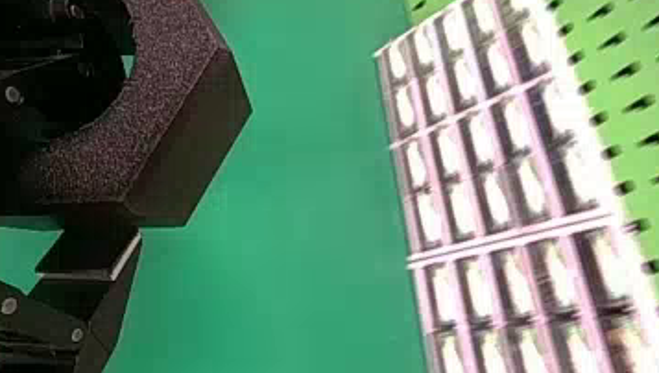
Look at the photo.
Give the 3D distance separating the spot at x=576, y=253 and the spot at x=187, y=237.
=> 357 millimeters
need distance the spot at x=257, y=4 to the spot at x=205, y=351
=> 365 millimeters
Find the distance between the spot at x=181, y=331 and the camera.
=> 262 millimeters
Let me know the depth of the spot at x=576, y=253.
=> 384 millimeters
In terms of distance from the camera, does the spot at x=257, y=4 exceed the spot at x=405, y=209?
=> no
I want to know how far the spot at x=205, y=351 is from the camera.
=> 269 millimeters
